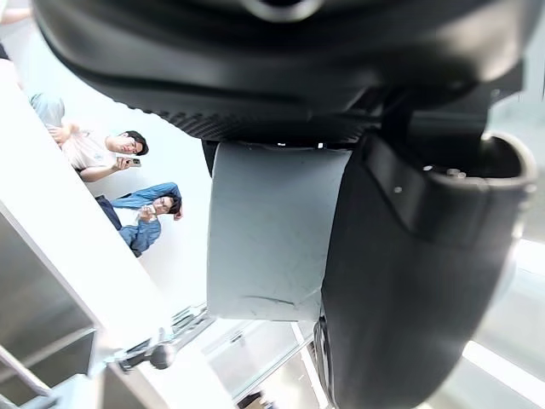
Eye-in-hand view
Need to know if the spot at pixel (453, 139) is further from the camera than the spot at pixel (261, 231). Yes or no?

no

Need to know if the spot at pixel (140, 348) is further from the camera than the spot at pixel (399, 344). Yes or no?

yes

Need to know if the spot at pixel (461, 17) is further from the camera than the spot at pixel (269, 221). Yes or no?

no

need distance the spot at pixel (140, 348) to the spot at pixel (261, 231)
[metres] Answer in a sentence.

The spot at pixel (261, 231) lies at a distance from the spot at pixel (140, 348) of about 0.447 m.

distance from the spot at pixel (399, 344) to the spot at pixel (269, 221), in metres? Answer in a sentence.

The spot at pixel (269, 221) lies at a distance from the spot at pixel (399, 344) of about 0.046 m.

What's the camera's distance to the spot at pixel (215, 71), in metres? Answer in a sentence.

The image puts the spot at pixel (215, 71) at a depth of 0.041 m.

